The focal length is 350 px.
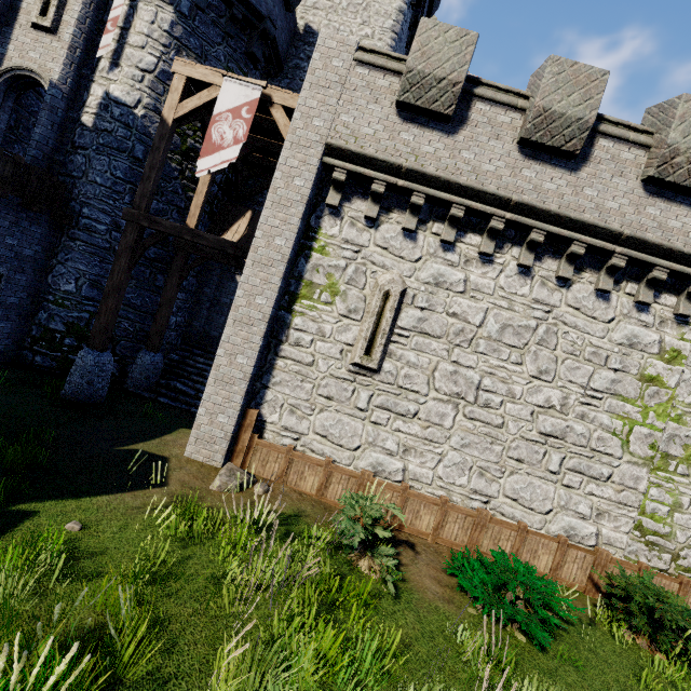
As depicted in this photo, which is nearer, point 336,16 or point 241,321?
point 241,321

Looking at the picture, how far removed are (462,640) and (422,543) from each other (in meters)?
2.69

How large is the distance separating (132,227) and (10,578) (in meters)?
8.45

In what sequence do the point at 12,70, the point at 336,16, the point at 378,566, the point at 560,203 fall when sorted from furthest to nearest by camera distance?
the point at 336,16
the point at 12,70
the point at 560,203
the point at 378,566

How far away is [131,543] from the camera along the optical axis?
5.09 m

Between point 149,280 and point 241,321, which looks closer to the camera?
point 241,321

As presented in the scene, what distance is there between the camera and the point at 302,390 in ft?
28.9

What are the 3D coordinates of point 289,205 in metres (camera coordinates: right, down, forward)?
(-1.34, -3.37, 8.33)

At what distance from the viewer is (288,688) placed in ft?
12.6

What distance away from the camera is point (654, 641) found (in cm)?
705

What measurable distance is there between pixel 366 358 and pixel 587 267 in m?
5.96

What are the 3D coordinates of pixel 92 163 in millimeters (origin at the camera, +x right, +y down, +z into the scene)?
(-8135, -5846, 11102)

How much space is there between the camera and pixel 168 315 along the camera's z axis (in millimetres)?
12328

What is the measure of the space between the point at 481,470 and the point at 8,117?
18582mm

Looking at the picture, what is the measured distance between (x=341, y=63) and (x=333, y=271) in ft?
16.2

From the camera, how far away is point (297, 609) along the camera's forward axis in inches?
181

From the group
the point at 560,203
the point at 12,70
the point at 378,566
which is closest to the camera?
the point at 378,566

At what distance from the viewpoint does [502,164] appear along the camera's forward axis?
8180mm

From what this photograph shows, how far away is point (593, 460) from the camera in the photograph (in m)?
8.57

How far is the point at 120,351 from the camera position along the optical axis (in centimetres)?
1233

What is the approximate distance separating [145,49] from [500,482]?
54.9ft

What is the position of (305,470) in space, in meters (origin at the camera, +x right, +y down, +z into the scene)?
(-1.01, 3.10, 8.60)

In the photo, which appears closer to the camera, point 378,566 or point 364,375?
point 378,566
